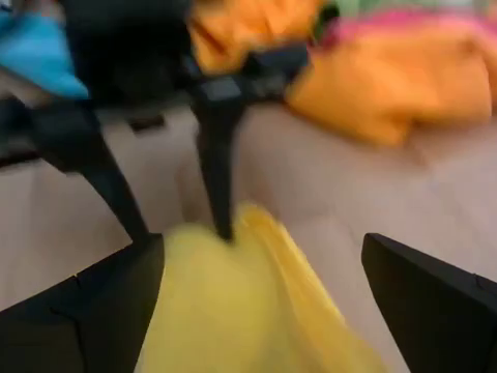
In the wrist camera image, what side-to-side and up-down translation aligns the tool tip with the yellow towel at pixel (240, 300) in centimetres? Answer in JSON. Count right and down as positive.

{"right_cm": -1.0, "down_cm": 5.4}

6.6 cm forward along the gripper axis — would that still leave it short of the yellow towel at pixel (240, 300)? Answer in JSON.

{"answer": false}

